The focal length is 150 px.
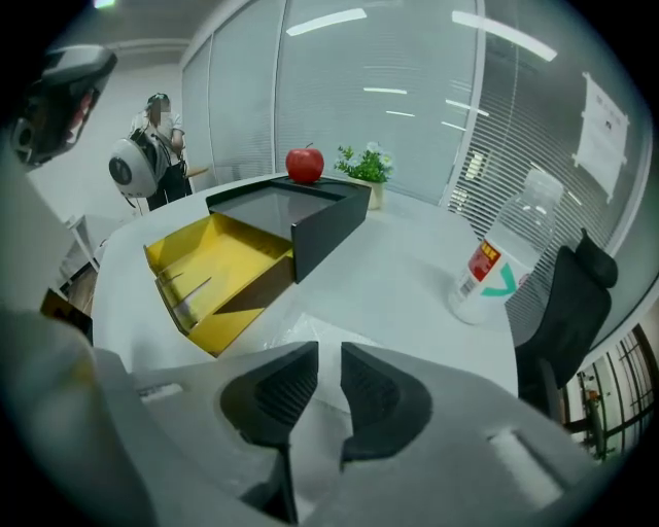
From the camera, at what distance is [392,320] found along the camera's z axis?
0.537 ft

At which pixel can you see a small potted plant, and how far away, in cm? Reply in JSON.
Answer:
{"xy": [366, 165], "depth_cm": 36.1}

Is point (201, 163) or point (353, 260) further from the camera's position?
point (201, 163)

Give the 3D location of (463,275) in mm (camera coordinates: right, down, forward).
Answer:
(164, 14, 158)

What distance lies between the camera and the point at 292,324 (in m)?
0.151

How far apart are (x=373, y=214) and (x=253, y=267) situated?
33.8 centimetres

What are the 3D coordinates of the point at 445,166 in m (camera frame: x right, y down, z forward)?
(0.511, -0.438, 0.534)

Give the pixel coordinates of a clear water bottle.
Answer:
(499, 258)

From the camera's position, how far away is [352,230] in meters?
0.311

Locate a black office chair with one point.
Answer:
[578,299]

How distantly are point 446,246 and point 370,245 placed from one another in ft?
0.660

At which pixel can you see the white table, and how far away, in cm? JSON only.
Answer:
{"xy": [403, 269], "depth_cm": 23.7}

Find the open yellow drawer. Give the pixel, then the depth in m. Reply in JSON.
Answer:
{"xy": [221, 262], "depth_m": 0.201}

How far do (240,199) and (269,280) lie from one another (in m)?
0.200

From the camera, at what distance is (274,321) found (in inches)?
5.95

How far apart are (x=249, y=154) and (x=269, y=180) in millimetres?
1191

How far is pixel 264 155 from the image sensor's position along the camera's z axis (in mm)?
1004

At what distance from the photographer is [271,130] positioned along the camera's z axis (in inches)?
33.02

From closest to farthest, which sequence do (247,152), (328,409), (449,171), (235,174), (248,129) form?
(328,409), (449,171), (248,129), (247,152), (235,174)

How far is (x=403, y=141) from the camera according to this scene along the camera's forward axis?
0.571 meters

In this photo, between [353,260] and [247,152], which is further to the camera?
[247,152]

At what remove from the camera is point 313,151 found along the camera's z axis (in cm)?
26.8
